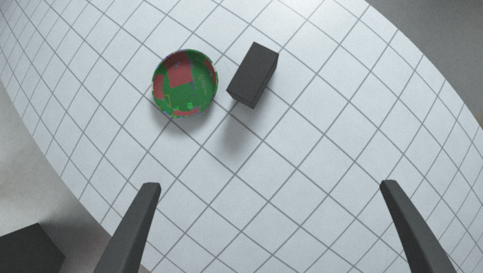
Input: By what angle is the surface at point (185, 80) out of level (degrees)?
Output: 0
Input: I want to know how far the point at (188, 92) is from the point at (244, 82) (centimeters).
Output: 10
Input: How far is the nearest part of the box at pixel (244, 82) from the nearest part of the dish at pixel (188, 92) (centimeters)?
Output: 2
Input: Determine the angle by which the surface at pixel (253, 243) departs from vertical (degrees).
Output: 90
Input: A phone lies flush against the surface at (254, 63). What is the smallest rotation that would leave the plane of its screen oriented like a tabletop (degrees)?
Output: 0
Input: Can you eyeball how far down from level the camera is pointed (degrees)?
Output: 85
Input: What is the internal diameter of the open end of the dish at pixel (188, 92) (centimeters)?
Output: 9
